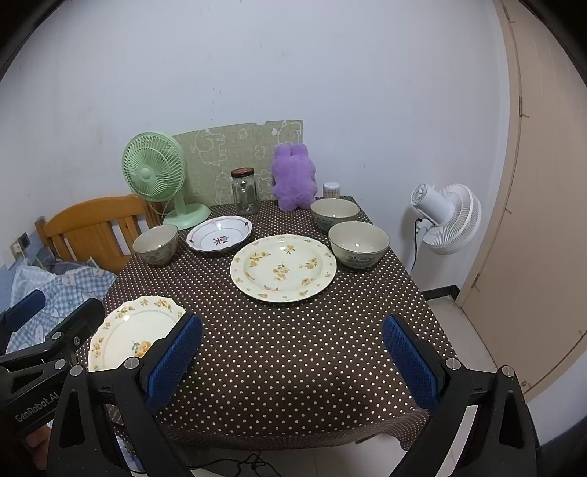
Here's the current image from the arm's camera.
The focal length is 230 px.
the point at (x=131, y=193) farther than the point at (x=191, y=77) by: 0.19 m
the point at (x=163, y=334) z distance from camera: 0.32 m
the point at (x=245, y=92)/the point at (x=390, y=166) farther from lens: the point at (x=390, y=166)
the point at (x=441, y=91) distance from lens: 0.56 m
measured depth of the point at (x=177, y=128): 0.61 m
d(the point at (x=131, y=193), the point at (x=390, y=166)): 1.01 m
